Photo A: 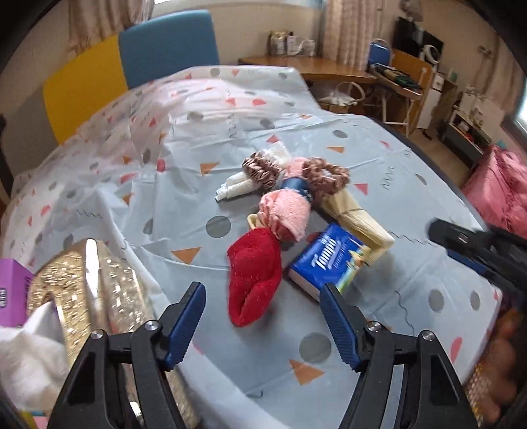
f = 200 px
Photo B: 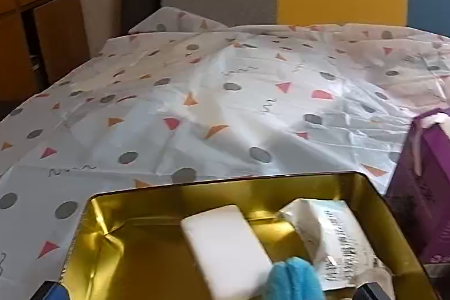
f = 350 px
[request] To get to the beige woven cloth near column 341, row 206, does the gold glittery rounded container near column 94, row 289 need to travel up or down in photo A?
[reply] up
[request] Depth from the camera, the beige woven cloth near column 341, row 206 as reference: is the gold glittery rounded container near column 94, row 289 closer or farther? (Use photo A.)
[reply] closer
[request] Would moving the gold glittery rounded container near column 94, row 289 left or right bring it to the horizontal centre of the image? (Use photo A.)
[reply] right
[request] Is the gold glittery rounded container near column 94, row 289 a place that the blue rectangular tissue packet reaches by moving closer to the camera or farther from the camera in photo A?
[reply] closer
